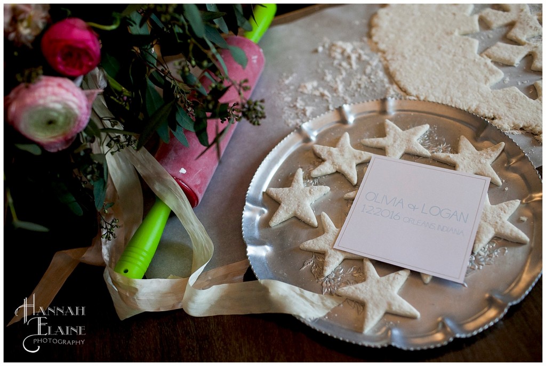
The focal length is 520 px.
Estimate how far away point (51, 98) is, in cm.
36.9
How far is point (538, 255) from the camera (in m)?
0.458
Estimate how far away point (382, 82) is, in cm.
64.9
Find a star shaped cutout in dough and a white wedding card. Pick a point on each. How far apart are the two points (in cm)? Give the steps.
Star shaped cutout in dough: at (379, 295), depth ~ 45.9 cm
White wedding card: at (415, 216), depth ~ 50.1 cm
Offset in the image plane ~ 7.9 cm
Depth offset = 50.1 - 45.9 = 4.2 cm
Distance = sqrt(offset in the image plane**2 + depth offset**2) = sqrt(7.9**2 + 4.2**2) = 8.9 cm
